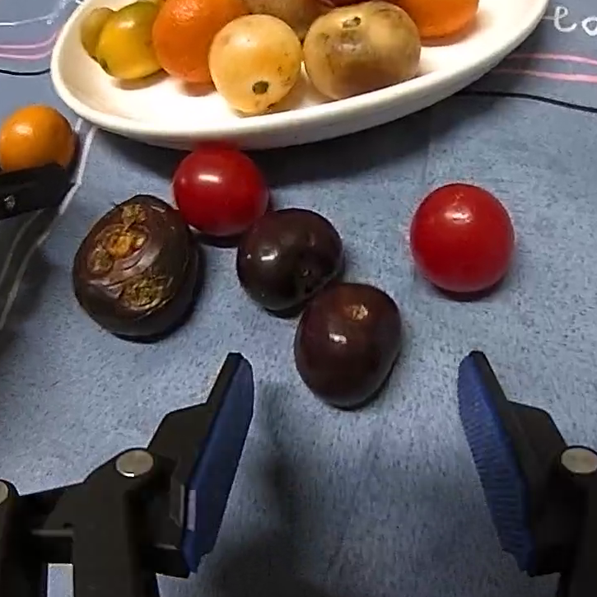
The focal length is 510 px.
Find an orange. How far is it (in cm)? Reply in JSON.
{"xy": [188, 20], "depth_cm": 18.8}
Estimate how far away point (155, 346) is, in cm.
14.9
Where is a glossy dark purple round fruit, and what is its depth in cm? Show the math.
Location: (348, 333)
Opposite edges: (319, 396), (374, 287)
Apparent span = sqrt((374 - 319)**2 + (396 - 287)**2) = 122 px
Physical span ~ 3.1 cm
Distance = focal length * physical span / apparent span = 510 * 3.1 / 122 = 13.0 cm
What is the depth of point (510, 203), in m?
0.16
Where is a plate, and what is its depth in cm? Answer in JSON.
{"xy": [165, 106], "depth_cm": 21.3}
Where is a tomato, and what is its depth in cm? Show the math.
Location: (463, 236)
Opposite edges: (462, 184), (462, 293)
Apparent span = 293 - 184 = 109 px
Physical span ~ 3.0 cm
Distance = focal length * physical span / apparent span = 510 * 3.0 / 109 = 14.0 cm
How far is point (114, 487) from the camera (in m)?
0.07
